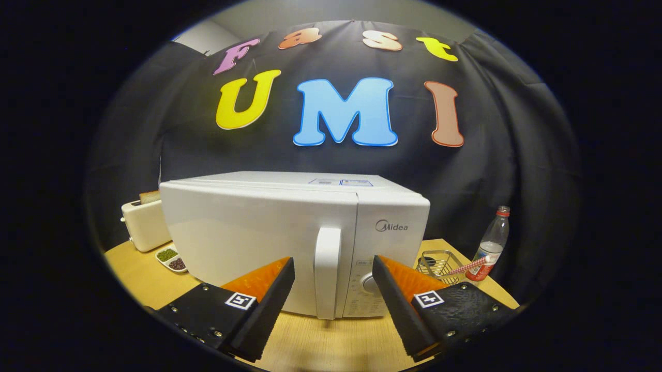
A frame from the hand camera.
Which one's nearer, the point at (442, 148) or the round knob at (370, 283)? Format: JSON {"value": "round knob at (370, 283)"}
Depth reading at the white microwave at (258, 232) (centimeters)? Format: JSON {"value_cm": 15.1}
Am I right that the point at (379, 249) is closer to the camera than the point at (303, 114), or not? Format: JSON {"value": true}
Not the pixel distance, the real one: how far is the white microwave at (258, 232) from the round knob at (370, 283) (centimeters)? Format: JSON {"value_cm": 12.9}
Is the point at (224, 130) farther from the camera than the point at (242, 238)? Format: JSON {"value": true}
What's the depth of the point at (212, 95) in this frame (centimeters)? Format: JSON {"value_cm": 51.8}
